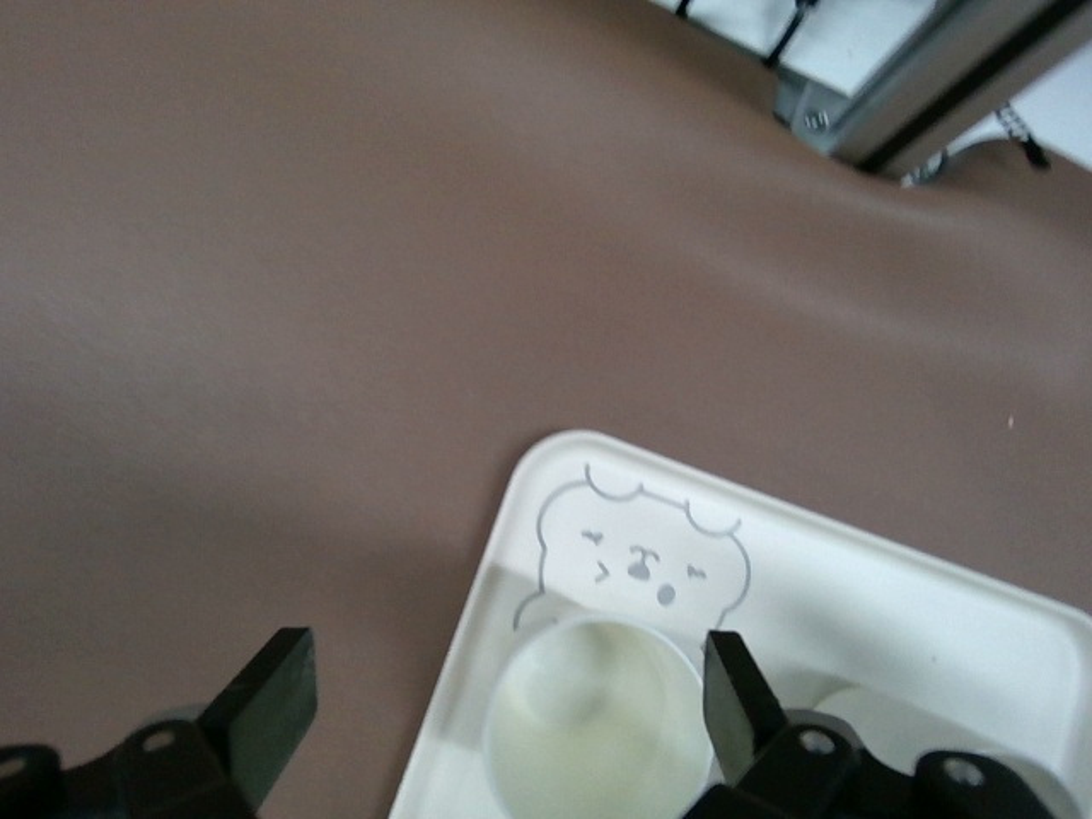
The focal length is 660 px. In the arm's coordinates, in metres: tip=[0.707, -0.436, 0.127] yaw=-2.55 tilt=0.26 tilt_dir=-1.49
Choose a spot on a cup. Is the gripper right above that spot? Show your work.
Cup: at (598, 734)
Going straight down, the gripper lands at: (491, 600)
Gap right in the image ≈ 0.046 m
Gap up in the image ≈ -0.059 m
Image right, in the arm's axes = (cos(yaw), sin(yaw)) = (cos(-2.55), sin(-2.55)) = (-0.830, -0.558)
Image up, in the arm's axes = (-sin(yaw), cos(yaw)) = (0.558, -0.830)
Move = gap right · image right + gap up · image up = 0.046 · (-0.830, -0.558) + (-0.059) · (0.558, -0.830) = (-0.071, 0.023) m
Target = tip + move = (0.707, -0.436) + (-0.071, 0.023) = (0.636, -0.413) m
Length of the move = √((-0.071)² + 0.023²) = 0.075 m
Lined up (within 0.02 m)? 0.075 ≥ 0.02, so no
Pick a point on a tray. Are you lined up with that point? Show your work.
Tray: at (859, 621)
Going straight down, the gripper lands at: (491, 600)
Gap right in the image ≈ 0.172 m
Gap up in the image ≈ -0.016 m
Image right, in the arm's axes = (cos(yaw), sin(yaw)) = (cos(-2.55), sin(-2.55)) = (-0.830, -0.558)
Image up, in the arm's axes = (-sin(yaw), cos(yaw)) = (0.558, -0.830)
Move = gap right · image right + gap up · image up = 0.172 · (-0.830, -0.558) + (-0.016) · (0.558, -0.830) = (-0.152, -0.083) m
Target = tip + move = (0.707, -0.436) + (-0.152, -0.083) = (0.555, -0.519) m
Length of the move = √((-0.152)² + (-0.083)²) = 0.173 m
Lined up (within 0.02 m)? 0.173 ≥ 0.02, so no
